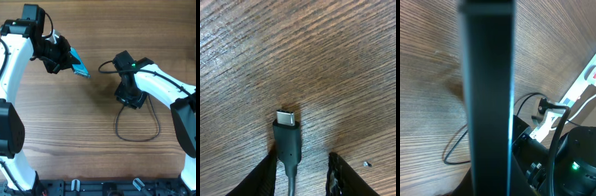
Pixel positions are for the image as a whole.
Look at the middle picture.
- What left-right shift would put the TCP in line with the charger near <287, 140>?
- 0.8 cm left.
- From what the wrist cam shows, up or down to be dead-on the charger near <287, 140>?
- Up.
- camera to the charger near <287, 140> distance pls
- 8.4 cm.
